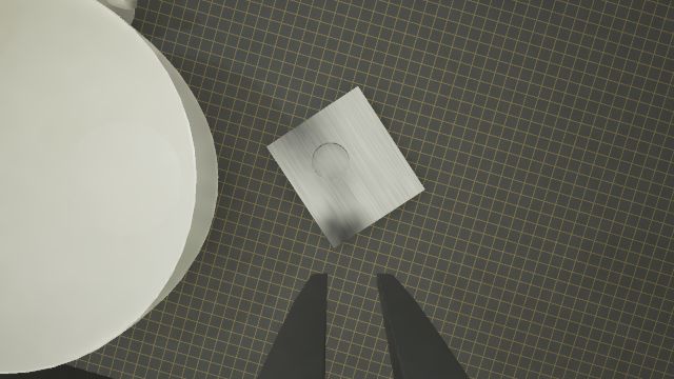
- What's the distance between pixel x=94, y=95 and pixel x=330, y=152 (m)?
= 0.236
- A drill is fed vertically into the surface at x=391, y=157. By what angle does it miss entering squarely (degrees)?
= 0
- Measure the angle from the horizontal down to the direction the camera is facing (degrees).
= 89
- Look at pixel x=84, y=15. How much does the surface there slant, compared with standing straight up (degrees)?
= 14
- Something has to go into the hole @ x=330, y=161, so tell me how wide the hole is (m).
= 0.036
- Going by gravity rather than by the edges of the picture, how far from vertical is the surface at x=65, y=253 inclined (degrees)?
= 52
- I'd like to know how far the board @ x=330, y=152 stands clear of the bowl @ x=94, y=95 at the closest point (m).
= 0.049
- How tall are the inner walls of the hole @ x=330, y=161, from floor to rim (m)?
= 0.008
